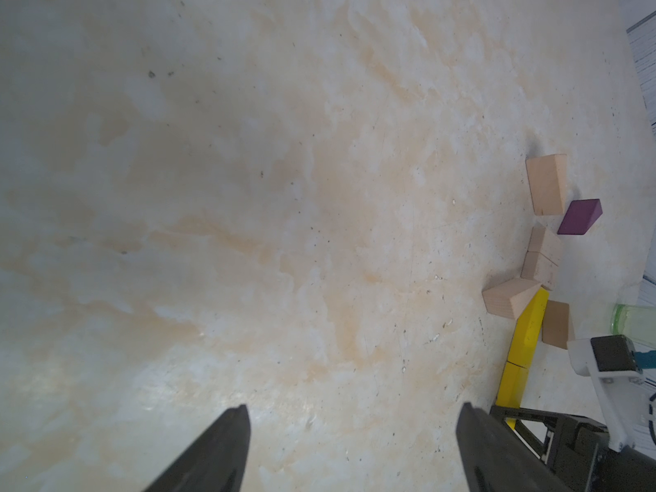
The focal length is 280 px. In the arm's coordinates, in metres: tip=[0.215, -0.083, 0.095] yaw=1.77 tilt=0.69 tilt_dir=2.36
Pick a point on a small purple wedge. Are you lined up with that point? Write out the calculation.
Small purple wedge: at (580, 216)
Spot straight below the gripper: (264, 335)
Offset right in the picture ≈ 0.404 m
Offset up in the picture ≈ 0.069 m
Picture right, in the arm's axes = (cos(yaw), sin(yaw)) = (cos(1.77), sin(1.77)) = (-0.198, 0.980)
Picture up, in the arm's axes = (-sin(yaw), cos(yaw)) = (-0.980, -0.198)
Move = offset right × picture right + offset up × picture up = 0.404 × (-0.198, 0.980) + 0.069 × (-0.980, -0.198) = (-0.148, 0.382) m
New position = tip + move = (0.215, -0.083) + (-0.148, 0.382) = (0.067, 0.299) m
Length of the move = √((-0.148)² + 0.382²) = 0.410 m
Lined up (within 0.02 m)? 0.410 ≥ 0.02, so no
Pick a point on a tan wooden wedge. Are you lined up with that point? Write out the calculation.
Tan wooden wedge: at (507, 298)
Spot straight below the gripper: (264, 335)
Offset right in the picture ≈ 0.223 m
Offset up in the picture ≈ -0.005 m (measured parallel to the ground, though from here the point appears above the landing spot)
Picture right, in the arm's axes = (cos(yaw), sin(yaw)) = (cos(1.77), sin(1.77)) = (-0.198, 0.980)
Picture up, in the arm's axes = (-sin(yaw), cos(yaw)) = (-0.980, -0.198)
Move = offset right × picture right + offset up × picture up = 0.223 × (-0.198, 0.980) + (-0.005) × (-0.980, -0.198) = (-0.039, 0.220) m
New position = tip + move = (0.215, -0.083) + (-0.039, 0.220) = (0.176, 0.137) m
Length of the move = √((-0.039)² + 0.220²) = 0.223 m
Lined up (within 0.02 m)? 0.223 ≥ 0.02, so no
